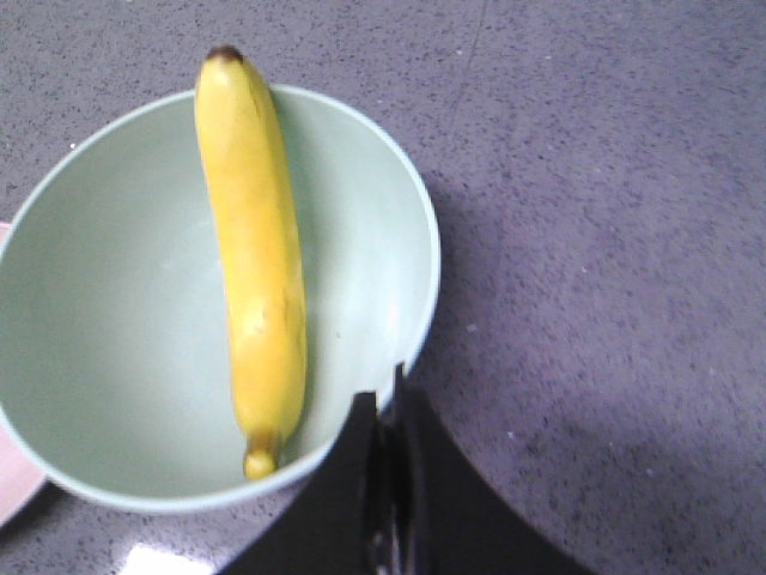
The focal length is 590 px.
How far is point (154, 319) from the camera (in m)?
0.325
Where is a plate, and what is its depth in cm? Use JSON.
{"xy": [22, 478], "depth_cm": 31.1}
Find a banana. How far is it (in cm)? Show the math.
Pixel: (243, 155)
Opposite edges: (229, 46), (282, 443)
Size in the image = sqrt((282 - 229)**2 + (443 - 46)**2) = 401 px
Physical size ~ 17.9 cm
Depth = focal length * physical size / size in the image = 590 * 17.9 / 401 = 26.3 cm
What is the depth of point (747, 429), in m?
0.290
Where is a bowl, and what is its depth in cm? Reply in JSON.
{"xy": [115, 400], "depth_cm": 28.3}
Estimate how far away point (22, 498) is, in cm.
29.6
